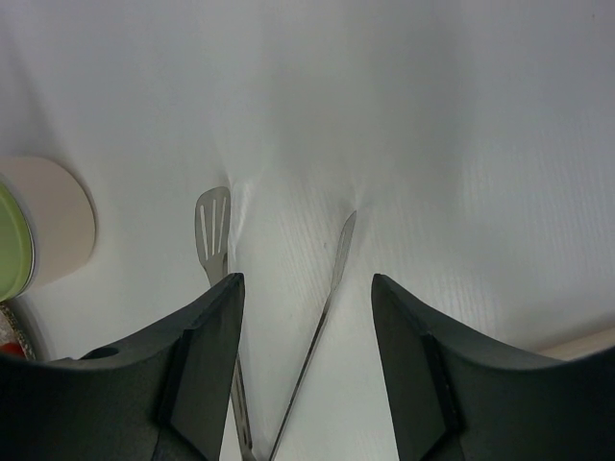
How far to the left or right of where the gripper is pointing is the green lid?
21.3 cm left
How far does the green lid lie from the point of view of this shot?
27.0 cm
